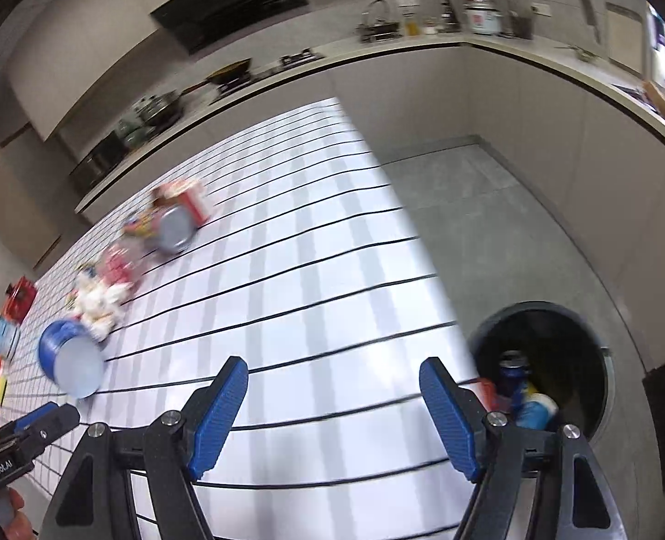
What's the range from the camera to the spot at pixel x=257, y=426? approximately 148 mm
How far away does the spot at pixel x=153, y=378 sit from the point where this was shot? approximately 193 mm
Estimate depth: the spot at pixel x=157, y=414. approximately 169 mm
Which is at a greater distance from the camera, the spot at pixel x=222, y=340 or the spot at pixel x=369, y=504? the spot at pixel x=222, y=340
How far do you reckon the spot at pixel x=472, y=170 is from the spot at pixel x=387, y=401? approximately 1755 mm
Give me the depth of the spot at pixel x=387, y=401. approximately 138 mm
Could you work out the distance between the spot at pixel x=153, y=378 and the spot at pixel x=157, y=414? approximately 35 mm
